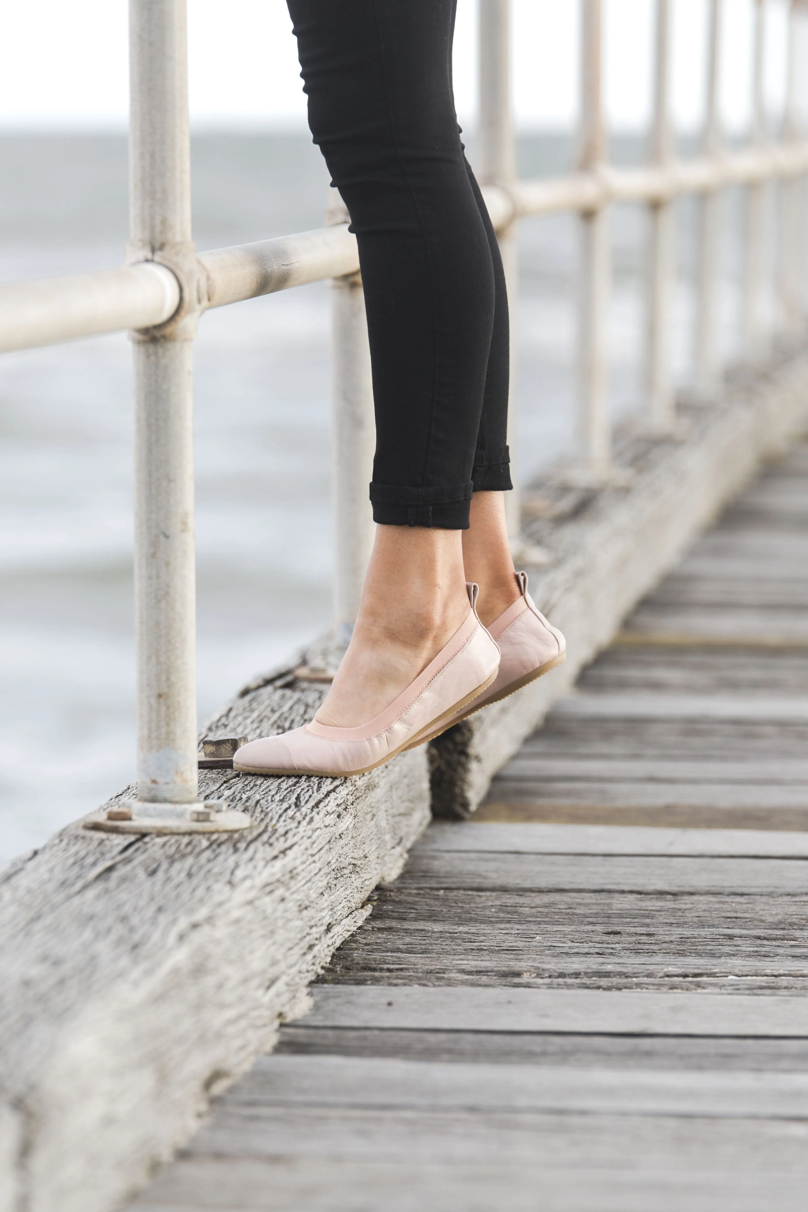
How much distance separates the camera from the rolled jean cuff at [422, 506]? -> 205.5 cm
